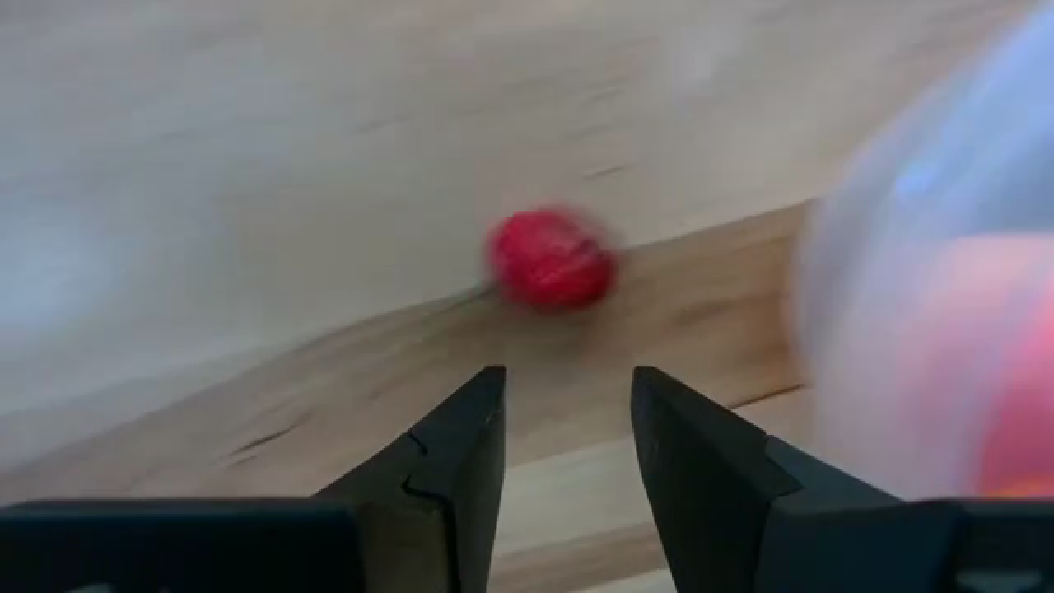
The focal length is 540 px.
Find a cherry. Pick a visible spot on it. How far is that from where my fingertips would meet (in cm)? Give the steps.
Where the fingertips would meet: pixel (580, 394), depth ≈ 11.0 cm
Cherry: pixel (554, 261), depth ≈ 10.0 cm
Forward = object depth − fingertip depth = 10.0 − 11.0 = -1.0 cm
Right of the fingertips ≈ -0.6 cm
Down from the fingertips ≈ -2.7 cm
Distance = √(forward² + right² + down²) = √((-1.0)² + (-0.6)² + (-2.7)²) = 2.9 cm
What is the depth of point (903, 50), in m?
0.095
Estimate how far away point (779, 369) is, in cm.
11.7
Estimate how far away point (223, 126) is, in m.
0.091
